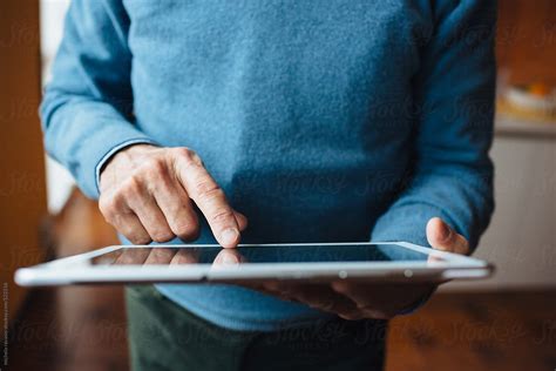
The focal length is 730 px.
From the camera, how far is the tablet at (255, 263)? About 0.495m
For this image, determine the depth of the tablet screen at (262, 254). About 0.538m
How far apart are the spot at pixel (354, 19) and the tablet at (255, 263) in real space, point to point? About 0.247m
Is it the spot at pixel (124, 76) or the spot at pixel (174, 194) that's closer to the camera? The spot at pixel (174, 194)
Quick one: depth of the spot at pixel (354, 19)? About 0.625m
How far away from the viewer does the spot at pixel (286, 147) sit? About 0.632m
